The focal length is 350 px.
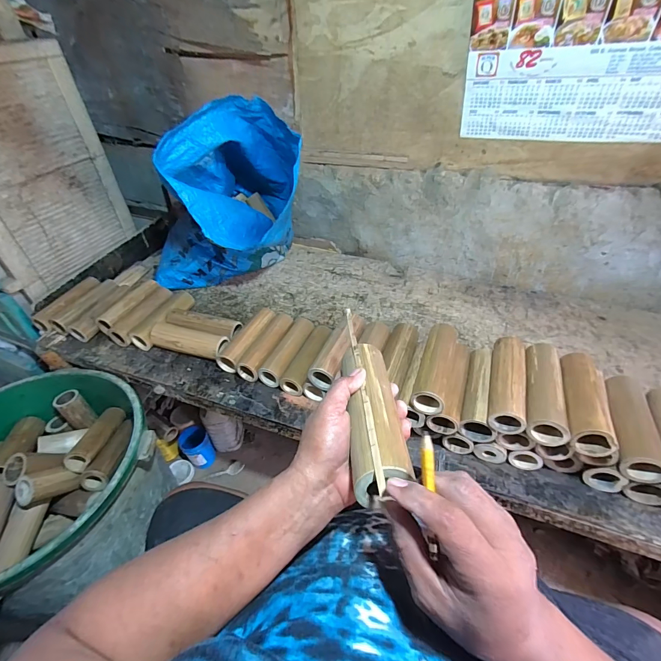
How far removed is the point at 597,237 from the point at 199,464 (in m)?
1.342

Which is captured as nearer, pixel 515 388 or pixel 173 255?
pixel 515 388

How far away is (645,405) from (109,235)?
1344 mm

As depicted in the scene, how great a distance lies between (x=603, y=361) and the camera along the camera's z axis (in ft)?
2.597

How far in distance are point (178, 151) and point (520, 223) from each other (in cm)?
86.7

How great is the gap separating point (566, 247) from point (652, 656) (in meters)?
0.839

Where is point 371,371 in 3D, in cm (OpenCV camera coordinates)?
(4.4, 4.4, 37.5)

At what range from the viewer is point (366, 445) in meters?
0.293

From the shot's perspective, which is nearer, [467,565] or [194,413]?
[467,565]

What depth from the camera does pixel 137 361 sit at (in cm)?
82.1

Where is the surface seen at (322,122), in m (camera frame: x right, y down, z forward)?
(-0.022, -0.608, 1.018)

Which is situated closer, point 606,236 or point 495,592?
point 495,592

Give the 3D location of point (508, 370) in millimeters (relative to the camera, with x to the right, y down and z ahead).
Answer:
(293, 66, 576)

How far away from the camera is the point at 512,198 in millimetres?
918

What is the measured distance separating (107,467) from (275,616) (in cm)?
60.6

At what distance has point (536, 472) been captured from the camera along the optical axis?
0.592m

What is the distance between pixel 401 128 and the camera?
3.160 feet

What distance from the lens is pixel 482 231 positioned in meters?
1.001

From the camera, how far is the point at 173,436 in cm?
110.6

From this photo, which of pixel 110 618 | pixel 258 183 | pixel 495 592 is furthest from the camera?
pixel 258 183

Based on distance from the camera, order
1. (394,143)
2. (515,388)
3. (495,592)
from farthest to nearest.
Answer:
(394,143)
(515,388)
(495,592)

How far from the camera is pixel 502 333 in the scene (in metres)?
0.865

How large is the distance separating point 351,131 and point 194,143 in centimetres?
48.2
